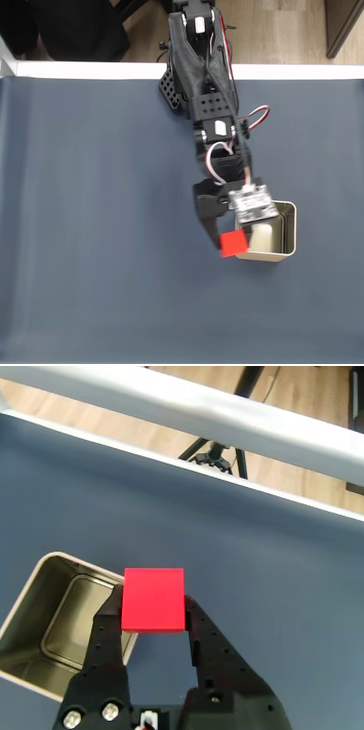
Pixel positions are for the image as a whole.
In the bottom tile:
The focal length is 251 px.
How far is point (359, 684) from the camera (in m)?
0.242
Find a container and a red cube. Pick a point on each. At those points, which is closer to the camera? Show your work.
Container: at (37, 626), depth ≈ 21.0 cm
Red cube: at (154, 599), depth ≈ 12.7 cm
Depths: 12.7 < 21.0
Closer: red cube
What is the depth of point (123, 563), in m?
0.261
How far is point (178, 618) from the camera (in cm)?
12.3
